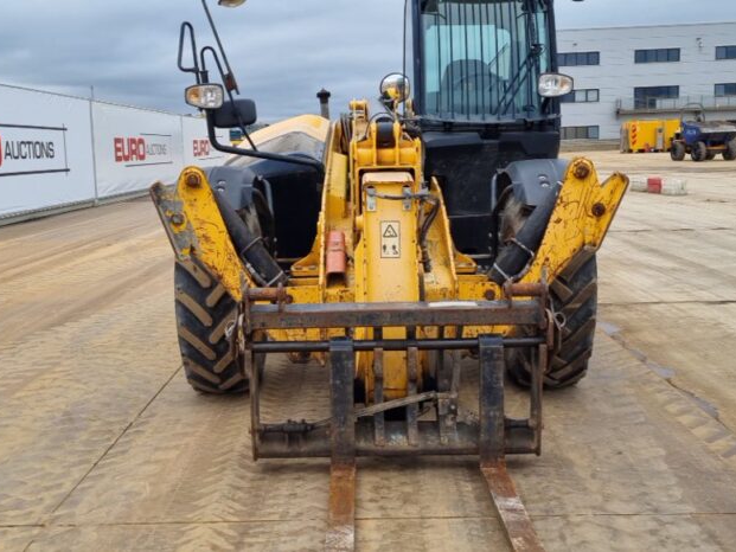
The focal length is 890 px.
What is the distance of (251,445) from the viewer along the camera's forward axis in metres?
4.29

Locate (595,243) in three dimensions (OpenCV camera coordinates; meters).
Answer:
(1.12, -0.16, 4.41)

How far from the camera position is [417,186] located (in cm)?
469

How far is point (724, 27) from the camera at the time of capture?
66599mm

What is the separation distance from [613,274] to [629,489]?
6676 millimetres

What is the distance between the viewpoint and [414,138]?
5846mm

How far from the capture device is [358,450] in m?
4.00

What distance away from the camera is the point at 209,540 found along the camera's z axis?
351cm

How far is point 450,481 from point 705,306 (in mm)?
5063

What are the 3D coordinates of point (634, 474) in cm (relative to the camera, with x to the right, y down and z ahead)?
(122, 91, 410)

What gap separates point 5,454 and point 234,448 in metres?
1.18

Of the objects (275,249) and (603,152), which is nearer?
(275,249)

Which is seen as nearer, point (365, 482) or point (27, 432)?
point (365, 482)

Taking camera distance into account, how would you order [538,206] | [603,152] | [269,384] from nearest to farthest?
[538,206]
[269,384]
[603,152]

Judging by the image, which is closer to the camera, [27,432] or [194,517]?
[194,517]

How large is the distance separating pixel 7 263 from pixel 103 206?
449 inches

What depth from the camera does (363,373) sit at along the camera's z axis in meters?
4.18

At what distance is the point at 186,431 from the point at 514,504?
1.95 metres

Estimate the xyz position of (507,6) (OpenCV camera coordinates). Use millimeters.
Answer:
(972, -1875, 6205)

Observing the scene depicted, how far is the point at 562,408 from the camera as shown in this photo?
5.08 meters

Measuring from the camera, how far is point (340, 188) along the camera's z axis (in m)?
5.28

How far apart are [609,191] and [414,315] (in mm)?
1276

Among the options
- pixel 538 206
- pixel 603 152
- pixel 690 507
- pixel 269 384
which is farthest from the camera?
pixel 603 152
